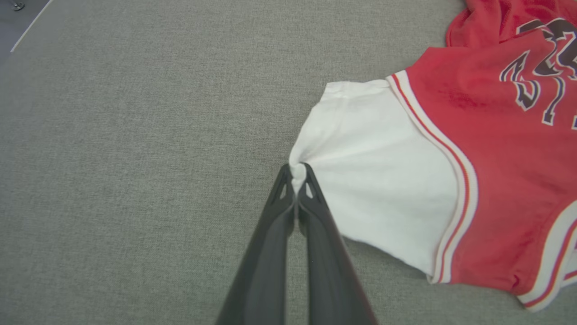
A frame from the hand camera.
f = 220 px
Does the spot at pixel [392, 74] sit beyond the 450 mm mark from the camera? Reply YES or NO.
=> NO
As seen in the photo, which lies farther from the camera: the spot at pixel [88, 235] or the spot at pixel [174, 63]?
=> The spot at pixel [174, 63]
depth from camera for the spot at pixel [489, 185]
=> 143 mm
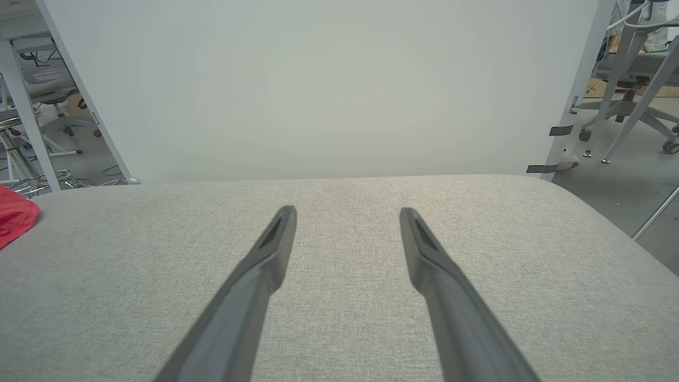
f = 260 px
Does the spot at pixel [118, 270] sit beyond the 120 mm mark from the camera? Reply YES or NO.
=> YES
As seen in the photo, which lies farther from the camera: the spot at pixel [441, 122] or the spot at pixel [192, 145]?
=> The spot at pixel [192, 145]
depth from camera for the spot at pixel [243, 112]
=> 644 mm
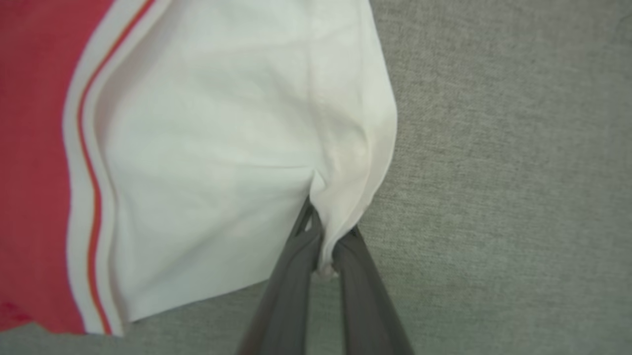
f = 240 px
Does the spot at pixel [177, 39] sit beyond the 40 mm mark from the camera? Reply YES or NO.
=> YES
depth from camera for the spot at pixel [549, 186]
=> 98 mm
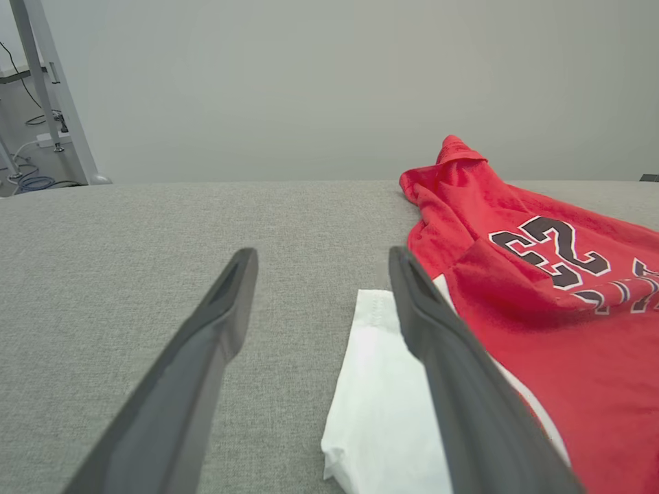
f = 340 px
Does the spot at pixel [190, 411] sit beyond the 150 mm mark from the camera? Reply YES or NO.
=> NO
depth from camera for the spot at pixel [415, 43]
=> 535 mm
